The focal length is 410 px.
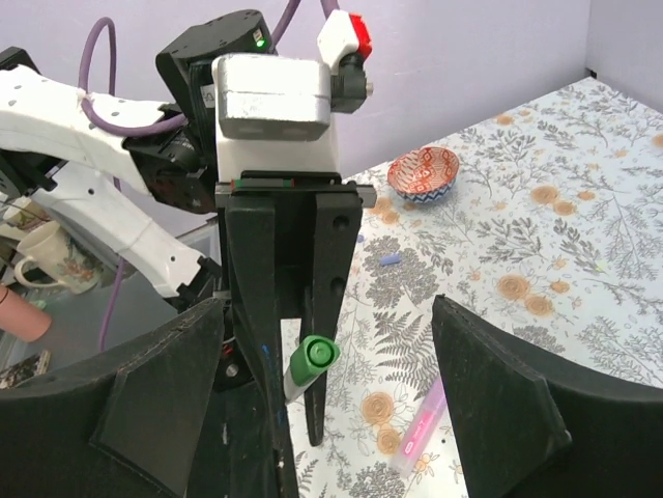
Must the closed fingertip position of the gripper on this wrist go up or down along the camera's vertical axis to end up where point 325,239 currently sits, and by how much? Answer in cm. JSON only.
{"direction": "up", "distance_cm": 2.6}

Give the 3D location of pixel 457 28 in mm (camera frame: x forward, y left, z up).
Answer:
(708, -220, 394)

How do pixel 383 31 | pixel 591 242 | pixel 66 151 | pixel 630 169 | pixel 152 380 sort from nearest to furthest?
pixel 152 380, pixel 66 151, pixel 591 242, pixel 630 169, pixel 383 31

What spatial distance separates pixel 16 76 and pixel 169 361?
1.288ft

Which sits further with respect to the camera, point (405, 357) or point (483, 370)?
point (405, 357)

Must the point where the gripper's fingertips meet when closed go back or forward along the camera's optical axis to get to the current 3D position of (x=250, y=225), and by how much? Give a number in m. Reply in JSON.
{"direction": "forward", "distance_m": 0.032}

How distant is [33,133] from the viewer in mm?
344

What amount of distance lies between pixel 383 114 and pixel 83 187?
1.784 feet

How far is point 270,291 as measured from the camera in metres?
0.194

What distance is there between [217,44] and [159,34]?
501 millimetres

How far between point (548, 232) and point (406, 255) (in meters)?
0.203

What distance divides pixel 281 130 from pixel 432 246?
499 mm

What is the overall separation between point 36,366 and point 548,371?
2.945ft

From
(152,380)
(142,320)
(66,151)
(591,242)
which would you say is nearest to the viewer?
(152,380)

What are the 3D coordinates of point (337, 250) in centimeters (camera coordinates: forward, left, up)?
(19.5, -0.3, 0.1)

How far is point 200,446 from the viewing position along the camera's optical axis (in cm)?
53.3

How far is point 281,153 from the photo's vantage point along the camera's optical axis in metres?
0.190

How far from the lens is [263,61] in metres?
0.147

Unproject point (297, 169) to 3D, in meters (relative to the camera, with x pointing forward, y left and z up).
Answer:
(0.197, 0.016, 0.040)

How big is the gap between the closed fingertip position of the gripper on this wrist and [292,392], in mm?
60

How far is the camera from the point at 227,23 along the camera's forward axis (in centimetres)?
22.6

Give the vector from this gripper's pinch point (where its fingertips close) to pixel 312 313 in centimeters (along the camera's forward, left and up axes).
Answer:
(5.2, 0.8, -1.1)

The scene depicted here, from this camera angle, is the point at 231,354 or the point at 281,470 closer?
the point at 281,470

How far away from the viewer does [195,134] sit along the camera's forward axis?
0.266 meters

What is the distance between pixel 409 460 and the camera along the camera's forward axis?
0.430 m

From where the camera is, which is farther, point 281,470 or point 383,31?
point 383,31

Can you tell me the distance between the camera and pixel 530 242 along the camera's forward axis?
574 millimetres
